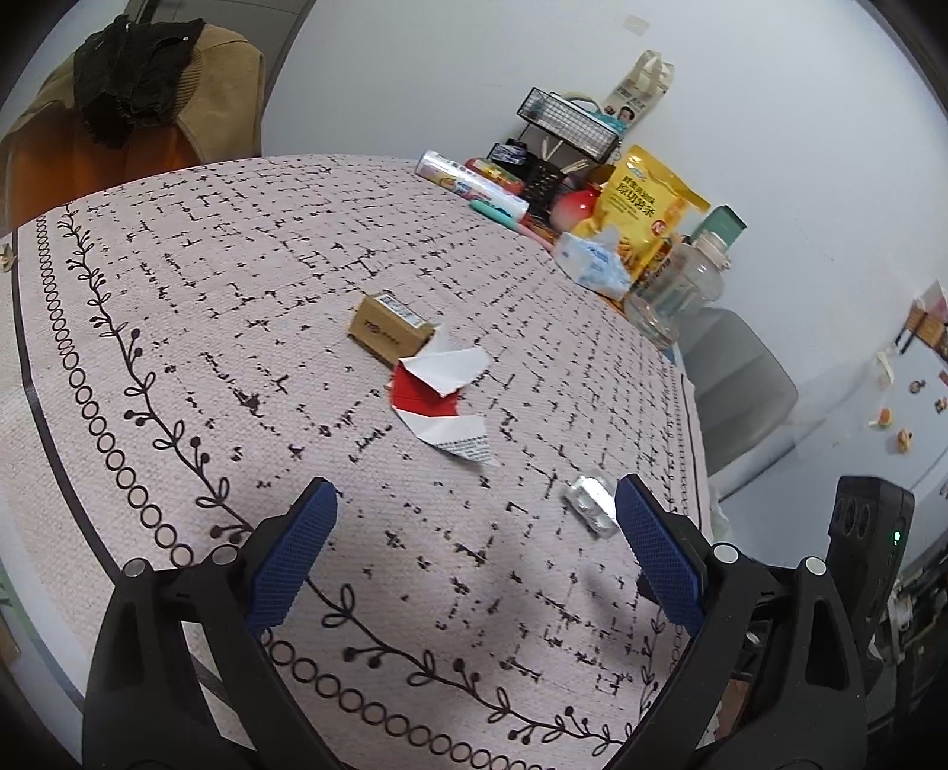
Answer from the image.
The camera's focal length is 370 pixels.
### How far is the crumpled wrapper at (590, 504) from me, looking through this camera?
About 224 millimetres from the camera.

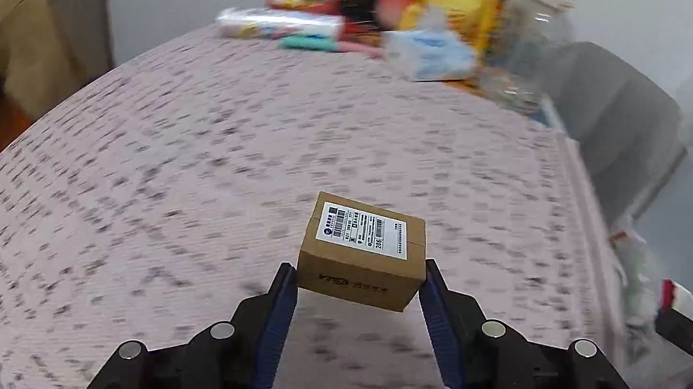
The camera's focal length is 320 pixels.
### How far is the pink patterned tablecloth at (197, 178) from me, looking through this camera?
About 241 millimetres from the camera.

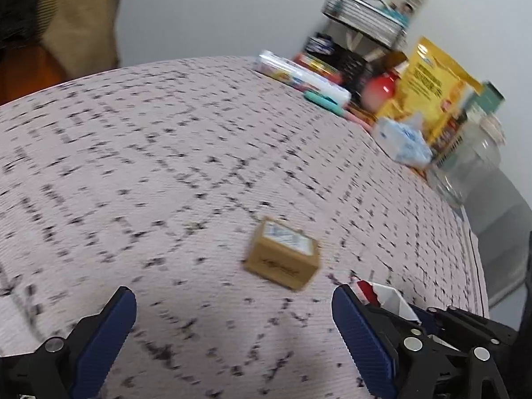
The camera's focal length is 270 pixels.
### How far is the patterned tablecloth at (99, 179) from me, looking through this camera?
About 192 millimetres from the camera.

